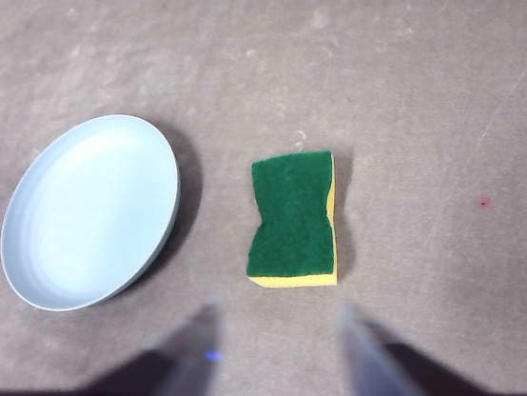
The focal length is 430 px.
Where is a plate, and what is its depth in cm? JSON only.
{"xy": [91, 211], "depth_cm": 43.1}
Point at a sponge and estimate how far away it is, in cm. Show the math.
Location: (293, 219)
Edges: (289, 153), (292, 286)
Apparent size = sqrt((292 - 289)**2 + (286 - 153)**2) = 133 px
Physical size ~ 10.4 cm
Depth = focal length * physical size / apparent size = 430 * 10.4 / 133 = 33.6 cm
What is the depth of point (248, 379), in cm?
32.4
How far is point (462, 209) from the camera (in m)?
0.314
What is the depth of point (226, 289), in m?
0.356
